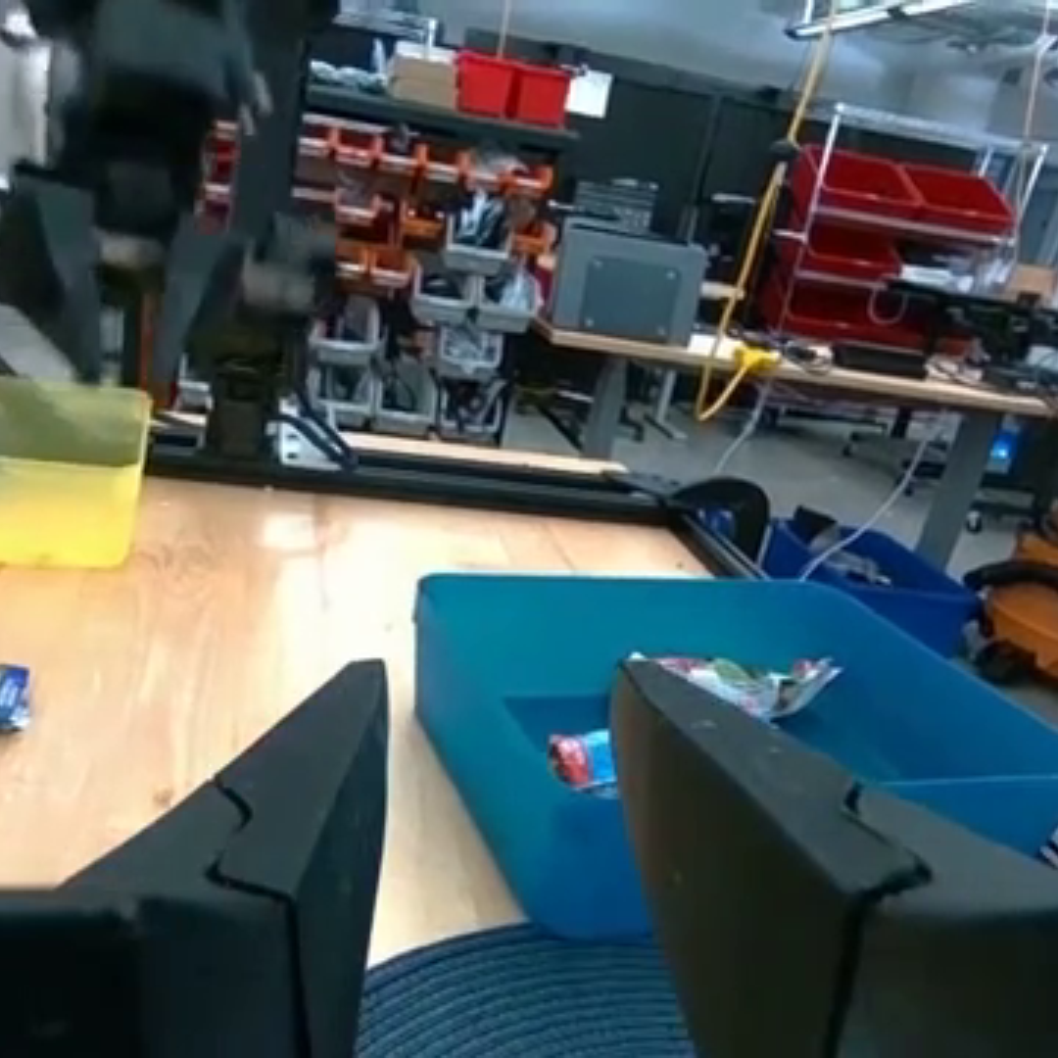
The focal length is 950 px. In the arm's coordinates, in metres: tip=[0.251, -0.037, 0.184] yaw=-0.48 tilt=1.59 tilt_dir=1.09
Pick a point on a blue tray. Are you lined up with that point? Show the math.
Blue tray: at (527, 636)
Spot straight below the gripper: below the picture
Offset right in the picture ≈ 0.074 m
Offset up in the picture ≈ 0.359 m
Picture right, in the arm's axes = (cos(yaw), sin(yaw)) = (cos(-0.48), sin(-0.48)) = (0.887, -0.462)
Picture up, in the arm's axes = (-sin(yaw), cos(yaw)) = (0.462, 0.887)
Move = offset right × picture right + offset up × picture up = 0.074 × (0.887, -0.462) + 0.359 × (0.462, 0.887) = (0.231, 0.284) m
New position = tip + move = (0.251, -0.037) + (0.231, 0.284) = (0.482, 0.247) m
Length of the move = √(0.231² + 0.284²) = 0.366 m
Lined up (within 0.02 m)? 0.366 ≥ 0.02, so no
